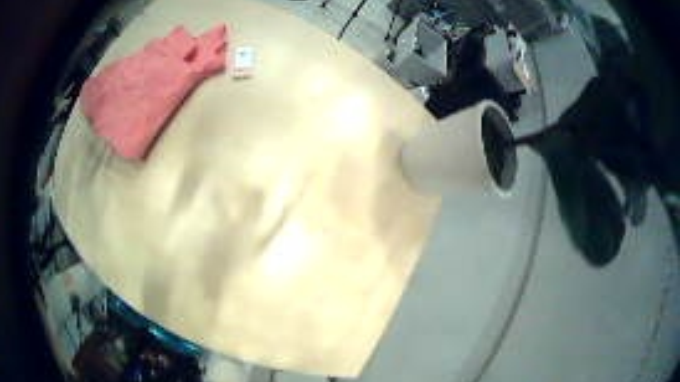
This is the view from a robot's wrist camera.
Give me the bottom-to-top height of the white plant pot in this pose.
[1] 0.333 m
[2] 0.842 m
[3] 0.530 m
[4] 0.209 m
4
